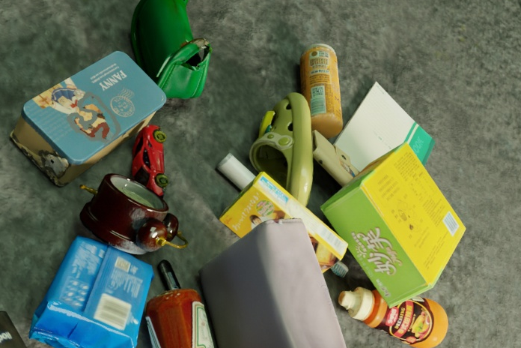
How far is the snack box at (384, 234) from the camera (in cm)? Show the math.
Edges: (360, 172), (437, 281)
Physical size ≈ 17.8 cm
Size in the image = sqrt((437 - 360)^2 + (281 - 172)^2) = 133 px
Focal length ≈ 690 px
Distance from the camera = focal length * physical size / size in the image = 690 * 17.8 / 133 = 92.3 cm
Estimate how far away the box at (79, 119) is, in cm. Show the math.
Edges: (26, 157), (142, 70)
Physical size ≈ 16.5 cm
Size in the image = sqrt((142 - 26)^2 + (157 - 70)^2) = 145 px
Distance from the camera = focal length * physical size / size in the image = 690 * 16.5 / 145 = 78.5 cm
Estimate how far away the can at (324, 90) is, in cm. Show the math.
Edges: (317, 43), (325, 138)
Physical size ≈ 14.2 cm
Size in the image = sqrt((325 - 317)^2 + (138 - 43)^2) = 95 px
Distance from the camera = focal length * physical size / size in the image = 690 * 14.2 / 95 = 103.1 cm
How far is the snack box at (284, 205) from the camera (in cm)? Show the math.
Edges: (240, 194), (330, 269)
Physical size ≈ 14.2 cm
Size in the image = sqrt((330 - 240)^2 + (269 - 194)^2) = 117 px
Distance from the camera = focal length * physical size / size in the image = 690 * 14.2 / 117 = 83.7 cm
